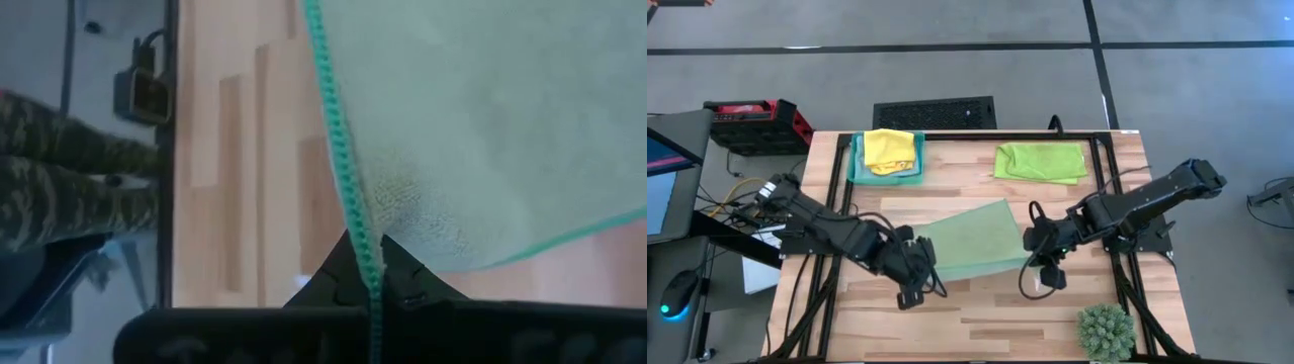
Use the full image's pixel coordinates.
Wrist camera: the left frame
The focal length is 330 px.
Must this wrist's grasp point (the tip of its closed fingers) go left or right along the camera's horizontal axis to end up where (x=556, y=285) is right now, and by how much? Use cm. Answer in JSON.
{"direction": "right", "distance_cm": 15.0}

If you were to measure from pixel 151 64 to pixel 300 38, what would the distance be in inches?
6.25

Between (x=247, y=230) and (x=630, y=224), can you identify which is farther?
(x=247, y=230)

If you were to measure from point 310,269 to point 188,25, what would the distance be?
293 mm

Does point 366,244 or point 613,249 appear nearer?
point 366,244

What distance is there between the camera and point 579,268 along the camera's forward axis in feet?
0.73

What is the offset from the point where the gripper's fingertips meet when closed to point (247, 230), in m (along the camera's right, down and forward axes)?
(-0.082, 0.024, 0.199)

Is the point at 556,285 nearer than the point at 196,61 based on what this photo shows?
Yes

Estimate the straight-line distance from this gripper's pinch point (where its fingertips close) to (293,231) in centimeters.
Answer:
18.9

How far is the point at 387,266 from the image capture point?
7.7 cm

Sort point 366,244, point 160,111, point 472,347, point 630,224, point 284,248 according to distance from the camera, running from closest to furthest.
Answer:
1. point 472,347
2. point 366,244
3. point 630,224
4. point 284,248
5. point 160,111

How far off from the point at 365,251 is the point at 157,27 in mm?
391

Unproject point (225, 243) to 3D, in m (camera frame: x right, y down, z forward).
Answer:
(-0.095, 0.056, 0.315)

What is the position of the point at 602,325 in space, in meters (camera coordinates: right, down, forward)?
(0.030, 0.015, 0.035)

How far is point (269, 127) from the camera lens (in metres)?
0.31

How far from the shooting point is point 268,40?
0.32 m

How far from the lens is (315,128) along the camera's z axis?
297mm

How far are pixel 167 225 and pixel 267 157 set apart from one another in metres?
0.13

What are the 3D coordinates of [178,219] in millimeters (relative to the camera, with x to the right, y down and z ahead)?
(-150, 35, 336)

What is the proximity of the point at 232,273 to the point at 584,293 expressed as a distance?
0.28 metres

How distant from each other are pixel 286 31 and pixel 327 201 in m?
0.17

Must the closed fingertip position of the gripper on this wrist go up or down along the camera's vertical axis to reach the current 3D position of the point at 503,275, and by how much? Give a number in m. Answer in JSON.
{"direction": "down", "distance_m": 0.047}

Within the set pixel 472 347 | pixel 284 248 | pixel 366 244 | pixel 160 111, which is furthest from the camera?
pixel 160 111

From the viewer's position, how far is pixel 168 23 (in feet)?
1.21

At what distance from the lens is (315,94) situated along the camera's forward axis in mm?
300

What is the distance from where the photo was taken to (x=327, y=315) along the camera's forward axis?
0.04m

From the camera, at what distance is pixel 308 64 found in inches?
12.08
